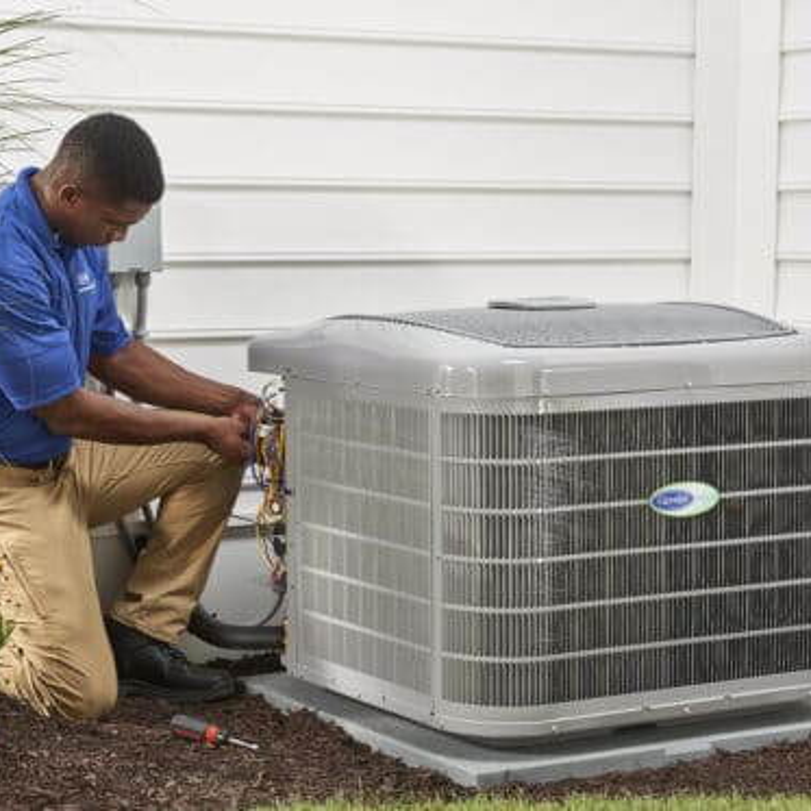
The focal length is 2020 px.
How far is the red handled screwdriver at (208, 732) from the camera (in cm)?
412.1
